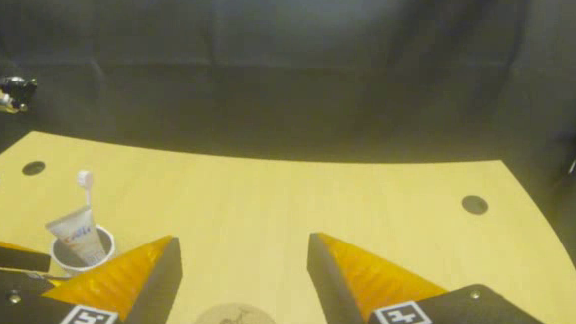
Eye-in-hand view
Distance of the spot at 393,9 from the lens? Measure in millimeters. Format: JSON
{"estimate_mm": 512}
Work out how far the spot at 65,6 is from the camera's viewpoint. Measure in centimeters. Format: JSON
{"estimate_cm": 52.3}
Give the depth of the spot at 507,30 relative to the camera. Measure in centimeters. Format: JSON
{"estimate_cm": 49.9}
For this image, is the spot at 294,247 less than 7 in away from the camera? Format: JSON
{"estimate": false}
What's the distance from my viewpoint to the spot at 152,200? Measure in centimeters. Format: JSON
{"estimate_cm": 49.8}
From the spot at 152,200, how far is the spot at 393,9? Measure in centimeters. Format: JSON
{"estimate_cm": 57.8}
